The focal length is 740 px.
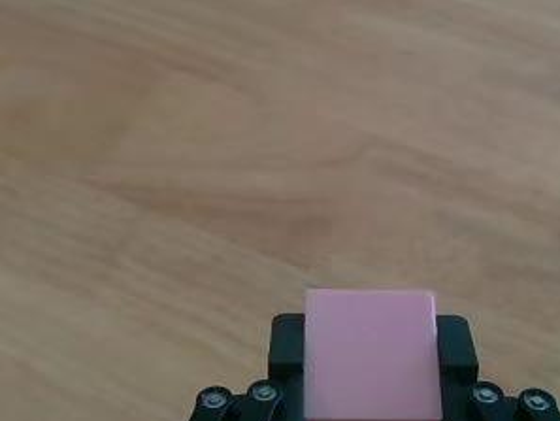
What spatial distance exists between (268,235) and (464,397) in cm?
16.0

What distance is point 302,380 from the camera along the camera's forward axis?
0.518 feet

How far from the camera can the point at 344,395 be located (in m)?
0.157

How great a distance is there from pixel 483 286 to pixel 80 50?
222mm

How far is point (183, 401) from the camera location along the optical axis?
26.6cm

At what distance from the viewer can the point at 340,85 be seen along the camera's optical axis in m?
0.347

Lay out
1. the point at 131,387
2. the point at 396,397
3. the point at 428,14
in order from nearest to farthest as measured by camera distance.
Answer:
the point at 396,397, the point at 131,387, the point at 428,14

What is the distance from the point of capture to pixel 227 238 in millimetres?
302

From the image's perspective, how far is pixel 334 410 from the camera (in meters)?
0.156

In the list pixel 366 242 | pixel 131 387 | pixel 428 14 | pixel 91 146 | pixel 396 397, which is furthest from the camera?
pixel 428 14

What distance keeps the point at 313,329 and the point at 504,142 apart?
0.633ft

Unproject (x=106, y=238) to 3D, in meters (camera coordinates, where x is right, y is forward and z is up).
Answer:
(-0.069, 0.304, -0.011)

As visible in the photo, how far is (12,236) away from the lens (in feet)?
1.001

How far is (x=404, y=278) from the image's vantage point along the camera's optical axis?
0.290 meters

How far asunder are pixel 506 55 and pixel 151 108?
0.174 meters

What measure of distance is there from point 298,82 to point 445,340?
0.688 ft

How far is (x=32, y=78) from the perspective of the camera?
13.93 inches

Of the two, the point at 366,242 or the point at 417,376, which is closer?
the point at 417,376

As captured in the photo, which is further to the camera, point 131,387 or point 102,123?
point 102,123

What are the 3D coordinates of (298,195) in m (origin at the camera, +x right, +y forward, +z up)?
(0.008, 0.313, 0.007)

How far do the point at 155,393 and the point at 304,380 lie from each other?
122mm

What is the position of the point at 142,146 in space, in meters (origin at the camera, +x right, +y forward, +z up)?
(-0.060, 0.330, 0.029)

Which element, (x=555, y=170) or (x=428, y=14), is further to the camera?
(x=428, y=14)
